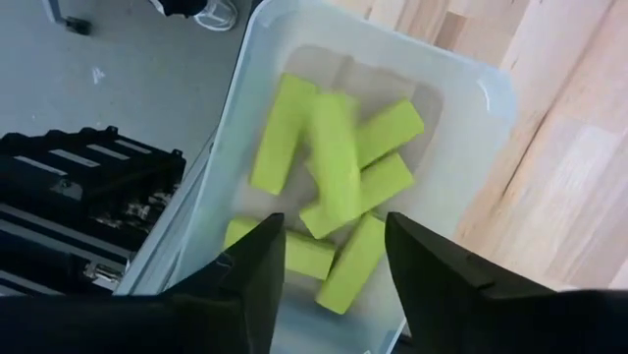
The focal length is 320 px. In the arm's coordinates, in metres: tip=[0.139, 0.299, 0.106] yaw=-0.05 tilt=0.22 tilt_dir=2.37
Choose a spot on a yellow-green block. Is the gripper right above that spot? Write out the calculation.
Yellow-green block: at (365, 247)
Spot straight below the gripper: (354, 176)
Gap right in the picture ≈ 0.009 m
Gap up in the picture ≈ -0.052 m
Picture right, in the arm's axes = (cos(yaw), sin(yaw)) = (cos(-0.05), sin(-0.05)) = (0.999, -0.050)
Picture up, in the arm's axes = (-sin(yaw), cos(yaw)) = (0.050, 0.999)
Move = gap right × picture right + gap up × picture up = 0.009 × (0.999, -0.050) + (-0.052) × (0.050, 0.999) = (0.006, -0.052) m
New position = tip + move = (0.139, 0.299) + (0.006, -0.052) = (0.145, 0.247) m
Distance to move = √(0.006² + (-0.052)²) = 0.052 m
Lined up (within 0.02 m)? 0.052 ≥ 0.02, so no
